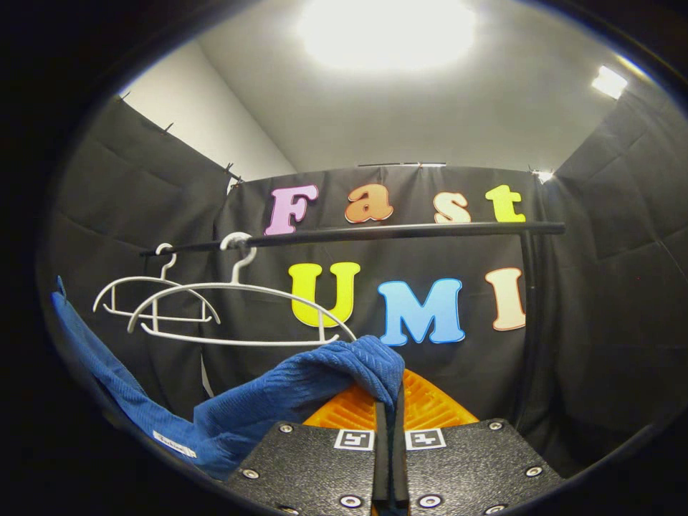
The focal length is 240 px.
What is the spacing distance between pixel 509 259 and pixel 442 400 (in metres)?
0.957

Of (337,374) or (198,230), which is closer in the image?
(337,374)

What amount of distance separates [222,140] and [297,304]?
199.3cm

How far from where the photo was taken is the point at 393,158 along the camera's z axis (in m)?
2.553

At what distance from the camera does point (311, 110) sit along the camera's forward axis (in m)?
1.933

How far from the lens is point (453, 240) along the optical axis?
901mm

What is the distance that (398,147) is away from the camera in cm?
234.8

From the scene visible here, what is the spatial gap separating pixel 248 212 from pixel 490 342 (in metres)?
1.360

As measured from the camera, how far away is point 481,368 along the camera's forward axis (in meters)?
0.667

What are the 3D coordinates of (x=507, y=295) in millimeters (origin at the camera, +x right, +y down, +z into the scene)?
(644, 172, 735)

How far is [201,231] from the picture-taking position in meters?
1.045

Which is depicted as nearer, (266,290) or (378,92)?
(266,290)

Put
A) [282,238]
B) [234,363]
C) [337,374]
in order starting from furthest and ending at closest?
[234,363] > [282,238] > [337,374]

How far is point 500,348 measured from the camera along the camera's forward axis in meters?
0.670

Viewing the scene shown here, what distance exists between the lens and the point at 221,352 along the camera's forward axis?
88.2 cm

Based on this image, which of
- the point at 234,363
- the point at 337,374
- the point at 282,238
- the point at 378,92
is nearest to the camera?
the point at 337,374

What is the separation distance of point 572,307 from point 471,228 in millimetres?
803

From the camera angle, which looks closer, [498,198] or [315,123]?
[498,198]

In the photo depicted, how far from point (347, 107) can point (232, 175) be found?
56.26 inches

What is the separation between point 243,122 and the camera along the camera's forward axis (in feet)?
6.292

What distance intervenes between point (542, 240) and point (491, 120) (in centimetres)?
188.9

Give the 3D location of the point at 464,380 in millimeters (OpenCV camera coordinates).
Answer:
(433, 538, 674)

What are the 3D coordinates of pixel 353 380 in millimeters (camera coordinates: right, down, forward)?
(2, 77, 113)
